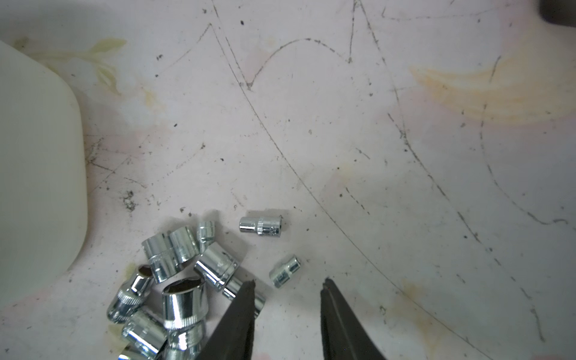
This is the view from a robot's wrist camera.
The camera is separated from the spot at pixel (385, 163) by 133 mm.
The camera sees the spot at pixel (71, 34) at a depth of 155 mm.
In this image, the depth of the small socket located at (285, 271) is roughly 130 mm.
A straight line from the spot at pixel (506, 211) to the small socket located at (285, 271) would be 143 mm long.
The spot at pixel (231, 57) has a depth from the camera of 146 mm.
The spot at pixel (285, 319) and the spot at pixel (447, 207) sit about 122 mm from each other.
